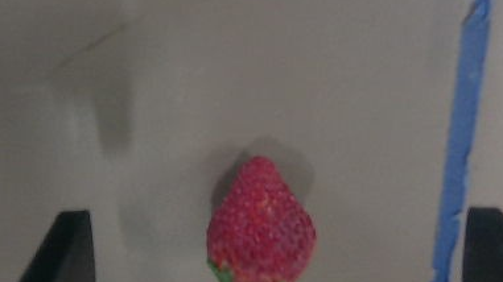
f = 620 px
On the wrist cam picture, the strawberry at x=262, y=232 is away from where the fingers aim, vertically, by 0.2 in down.
